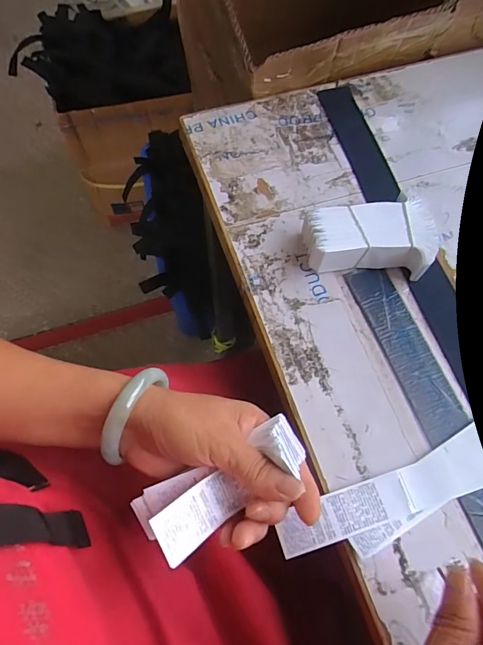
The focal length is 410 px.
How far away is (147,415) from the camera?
0.847 ft

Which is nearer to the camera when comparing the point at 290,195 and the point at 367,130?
the point at 290,195

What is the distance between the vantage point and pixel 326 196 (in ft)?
1.36

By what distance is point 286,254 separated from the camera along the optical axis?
1.268 ft

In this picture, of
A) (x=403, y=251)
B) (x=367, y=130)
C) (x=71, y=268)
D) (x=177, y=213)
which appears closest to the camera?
(x=403, y=251)

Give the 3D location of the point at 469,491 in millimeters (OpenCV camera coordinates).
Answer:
(166, 124, 300)

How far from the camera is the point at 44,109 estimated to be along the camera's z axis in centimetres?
147.3

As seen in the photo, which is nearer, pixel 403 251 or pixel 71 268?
pixel 403 251

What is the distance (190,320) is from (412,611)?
0.70m

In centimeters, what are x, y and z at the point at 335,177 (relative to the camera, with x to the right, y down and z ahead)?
(9.7, -14.9, 42.5)

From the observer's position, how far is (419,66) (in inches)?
19.50

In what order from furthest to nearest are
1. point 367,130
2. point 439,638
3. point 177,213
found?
point 177,213
point 367,130
point 439,638

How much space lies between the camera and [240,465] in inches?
9.81

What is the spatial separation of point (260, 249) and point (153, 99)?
0.73 metres

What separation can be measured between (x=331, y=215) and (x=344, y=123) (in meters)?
0.17

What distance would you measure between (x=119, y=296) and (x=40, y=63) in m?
0.58

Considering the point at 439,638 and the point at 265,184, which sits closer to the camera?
the point at 439,638

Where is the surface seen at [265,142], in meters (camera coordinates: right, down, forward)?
(0.026, -0.193, 0.441)

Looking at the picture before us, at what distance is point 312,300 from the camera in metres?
0.37

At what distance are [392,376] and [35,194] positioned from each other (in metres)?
1.40

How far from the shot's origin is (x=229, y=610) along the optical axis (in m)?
0.31

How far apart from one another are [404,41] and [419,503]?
1.554 feet

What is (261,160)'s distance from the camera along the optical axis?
432 mm
